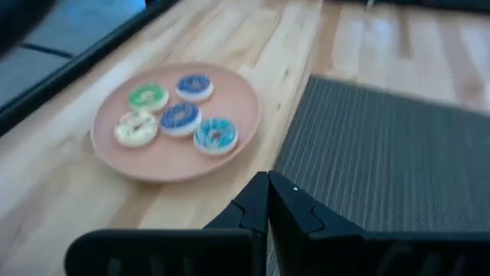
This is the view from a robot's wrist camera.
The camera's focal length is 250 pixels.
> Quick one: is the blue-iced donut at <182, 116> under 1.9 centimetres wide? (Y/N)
N
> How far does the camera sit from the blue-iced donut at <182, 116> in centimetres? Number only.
28.5
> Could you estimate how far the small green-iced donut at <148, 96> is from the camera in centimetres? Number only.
31.3
